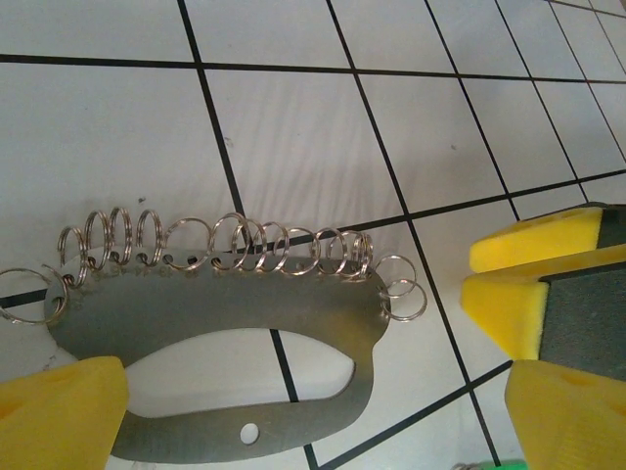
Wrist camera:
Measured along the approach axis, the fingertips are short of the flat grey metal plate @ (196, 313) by 6.0 cm.
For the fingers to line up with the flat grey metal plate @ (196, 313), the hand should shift 4.9 cm left.
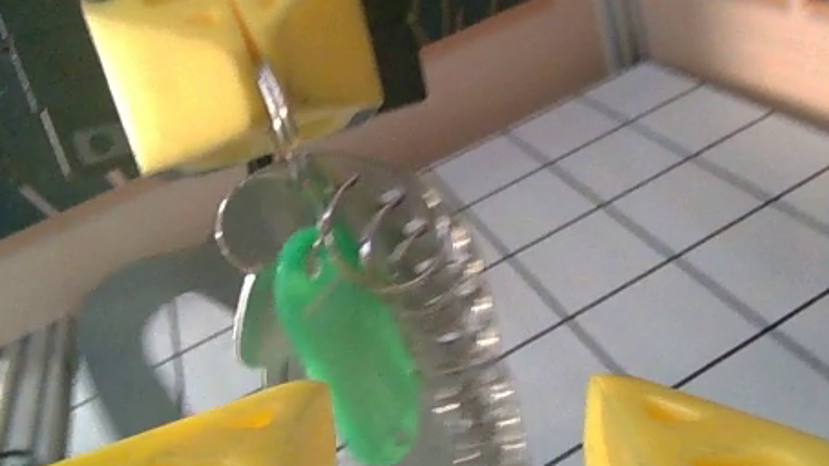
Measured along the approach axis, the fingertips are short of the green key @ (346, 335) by 5.0 cm.
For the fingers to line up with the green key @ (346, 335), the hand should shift 2.3 cm left.
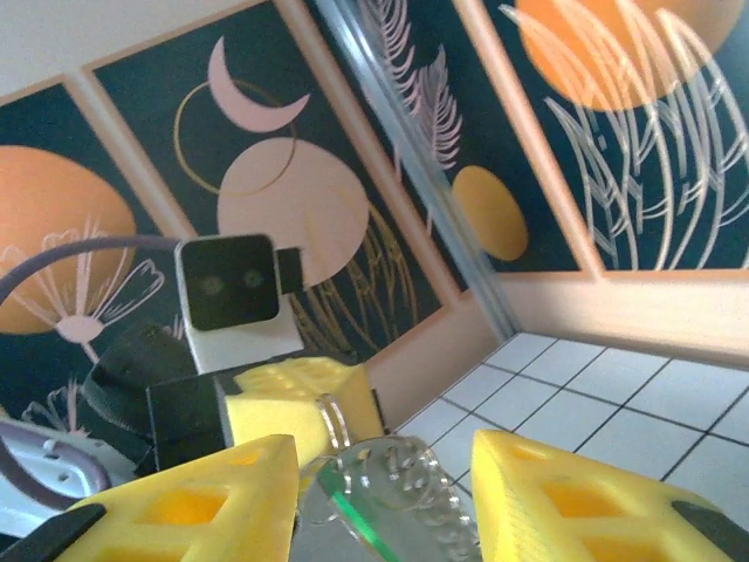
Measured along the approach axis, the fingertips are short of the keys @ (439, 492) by 2.4 cm.
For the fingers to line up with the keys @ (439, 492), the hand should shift 1.6 cm right.
